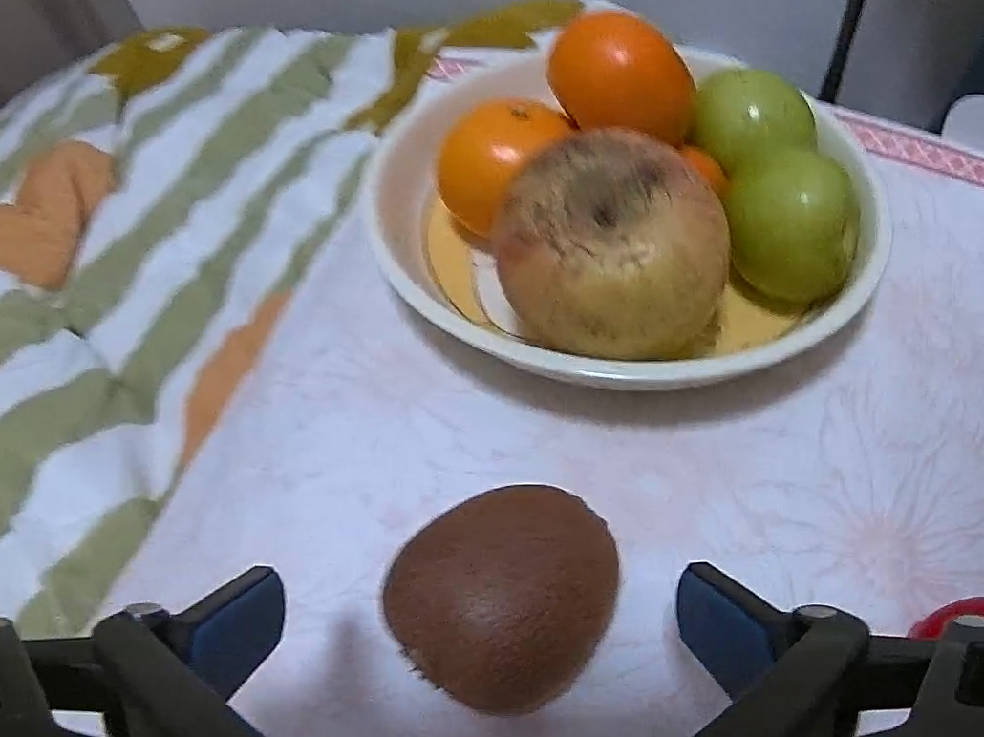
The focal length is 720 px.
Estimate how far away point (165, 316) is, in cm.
56.5
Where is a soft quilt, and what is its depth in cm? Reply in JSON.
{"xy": [32, 284], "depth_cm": 57.1}
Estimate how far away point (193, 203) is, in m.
0.641
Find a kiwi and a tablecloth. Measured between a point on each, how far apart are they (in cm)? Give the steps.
Kiwi: pixel (502, 600), depth ≈ 16.3 cm
Tablecloth: pixel (910, 475), depth ≈ 20.4 cm
Difference in the image plane ≈ 13.8 cm
Depth difference = 20.4 - 16.3 = 4.1 cm
Distance = √(difference in the image plane² + depth difference²) = √(13.8² + 4.1²) = 14.4 cm
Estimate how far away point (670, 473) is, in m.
0.216
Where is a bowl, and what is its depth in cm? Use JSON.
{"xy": [404, 270], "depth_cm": 23.2}
